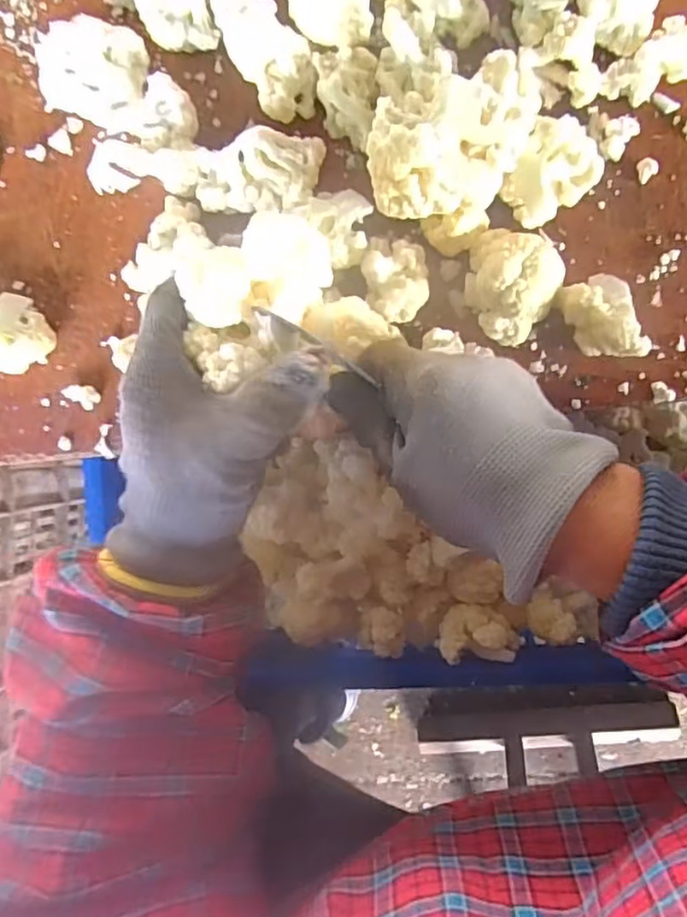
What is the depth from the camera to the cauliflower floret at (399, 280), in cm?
35.0
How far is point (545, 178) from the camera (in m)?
0.320
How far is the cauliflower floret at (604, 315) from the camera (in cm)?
34.4
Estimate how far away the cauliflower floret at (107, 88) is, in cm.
36.4
